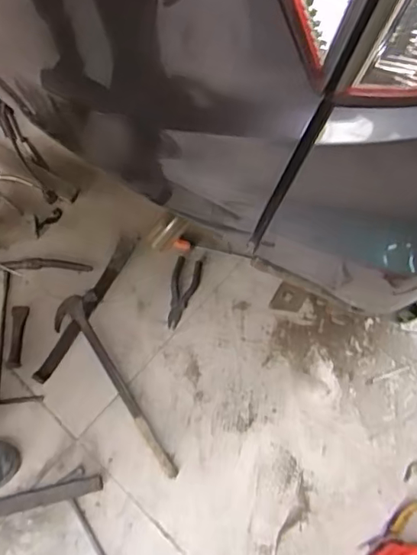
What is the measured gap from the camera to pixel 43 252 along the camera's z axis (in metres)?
1.269

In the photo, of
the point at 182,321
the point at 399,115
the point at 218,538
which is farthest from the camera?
the point at 182,321

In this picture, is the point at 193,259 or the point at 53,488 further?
the point at 193,259

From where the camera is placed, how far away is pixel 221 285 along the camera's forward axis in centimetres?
127.7

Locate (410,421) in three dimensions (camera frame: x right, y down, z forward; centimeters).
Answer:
(42.5, 29.5, 119.2)

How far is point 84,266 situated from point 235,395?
1.508ft

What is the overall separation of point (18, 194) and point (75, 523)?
755 millimetres

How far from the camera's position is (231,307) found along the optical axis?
1.261 m

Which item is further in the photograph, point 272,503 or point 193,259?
point 193,259

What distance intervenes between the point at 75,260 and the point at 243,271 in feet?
1.327

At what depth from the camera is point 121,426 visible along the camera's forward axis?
3.811 ft

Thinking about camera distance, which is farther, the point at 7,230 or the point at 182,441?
the point at 7,230

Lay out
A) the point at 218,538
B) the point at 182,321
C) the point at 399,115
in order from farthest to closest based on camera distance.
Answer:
1. the point at 182,321
2. the point at 218,538
3. the point at 399,115

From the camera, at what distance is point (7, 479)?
110.9 centimetres

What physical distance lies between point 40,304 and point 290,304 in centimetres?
61.3

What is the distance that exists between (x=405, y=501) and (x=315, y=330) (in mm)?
367

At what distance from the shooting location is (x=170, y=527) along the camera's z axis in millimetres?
1109

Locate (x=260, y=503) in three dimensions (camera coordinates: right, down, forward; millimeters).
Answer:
(101, 440, 1132)

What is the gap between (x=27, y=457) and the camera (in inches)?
44.54

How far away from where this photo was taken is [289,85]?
1.356ft

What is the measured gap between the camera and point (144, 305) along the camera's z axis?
1.239 metres

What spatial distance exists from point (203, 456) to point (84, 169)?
0.734 meters

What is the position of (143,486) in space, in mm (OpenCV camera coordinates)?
(-135, 413, 1130)
